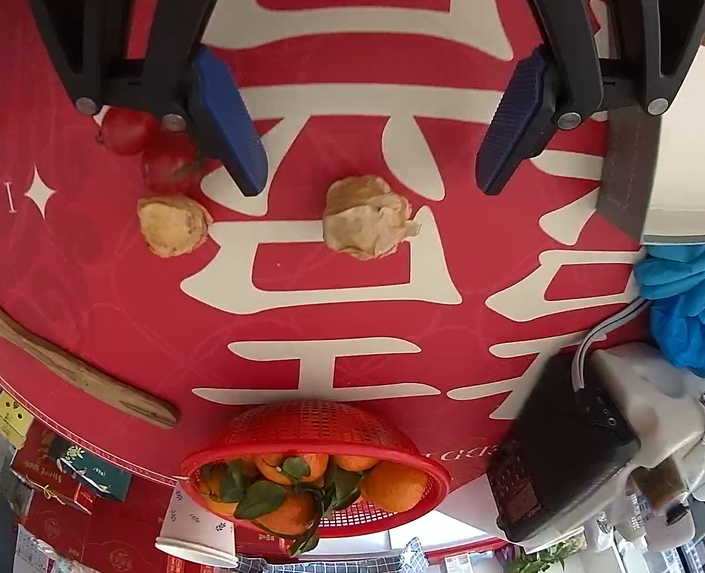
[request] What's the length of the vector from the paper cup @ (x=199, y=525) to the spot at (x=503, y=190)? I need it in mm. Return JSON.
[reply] {"result_mm": 302}
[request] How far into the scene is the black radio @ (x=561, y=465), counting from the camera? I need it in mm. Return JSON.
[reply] {"result_mm": 159}
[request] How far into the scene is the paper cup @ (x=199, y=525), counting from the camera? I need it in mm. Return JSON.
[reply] {"result_mm": 196}
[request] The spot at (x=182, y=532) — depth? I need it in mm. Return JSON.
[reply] {"result_mm": 186}
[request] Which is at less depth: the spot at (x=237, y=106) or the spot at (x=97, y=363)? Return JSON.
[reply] {"result": "spot at (x=237, y=106)"}
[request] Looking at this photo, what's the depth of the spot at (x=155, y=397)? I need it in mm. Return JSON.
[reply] {"result_mm": 189}
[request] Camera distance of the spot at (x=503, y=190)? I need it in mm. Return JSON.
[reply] {"result_mm": 129}
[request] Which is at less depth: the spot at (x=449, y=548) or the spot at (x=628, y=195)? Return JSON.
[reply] {"result": "spot at (x=628, y=195)"}
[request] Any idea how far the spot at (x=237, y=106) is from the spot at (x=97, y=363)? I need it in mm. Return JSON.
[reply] {"result_mm": 200}
